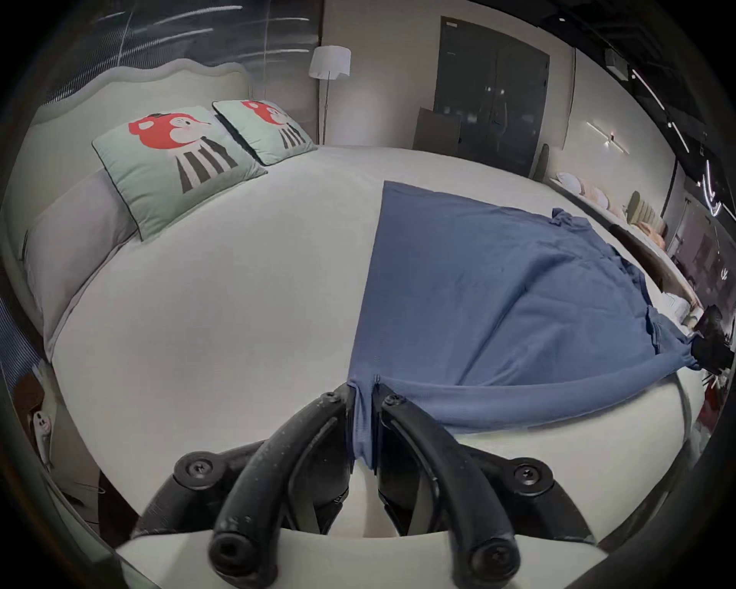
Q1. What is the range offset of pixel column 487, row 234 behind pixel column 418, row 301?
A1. About 9.0 cm.

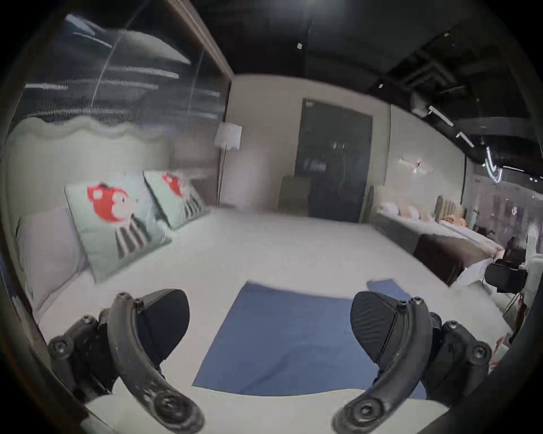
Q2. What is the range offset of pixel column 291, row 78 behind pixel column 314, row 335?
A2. About 197.1 cm.

